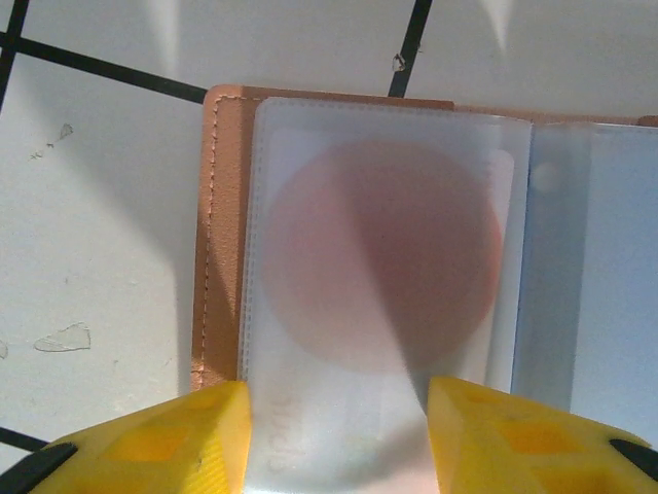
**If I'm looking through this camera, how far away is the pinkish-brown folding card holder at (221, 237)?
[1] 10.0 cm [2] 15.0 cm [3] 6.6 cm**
[1]

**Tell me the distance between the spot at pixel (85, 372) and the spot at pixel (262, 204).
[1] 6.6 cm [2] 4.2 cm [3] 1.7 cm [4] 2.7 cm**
[1]

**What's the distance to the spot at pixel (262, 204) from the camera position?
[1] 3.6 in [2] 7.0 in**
[1]

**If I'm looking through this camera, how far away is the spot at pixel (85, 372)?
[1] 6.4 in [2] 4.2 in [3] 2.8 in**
[2]

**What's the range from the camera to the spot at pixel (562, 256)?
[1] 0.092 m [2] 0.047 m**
[1]

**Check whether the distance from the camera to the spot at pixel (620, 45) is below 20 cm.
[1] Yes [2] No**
[1]

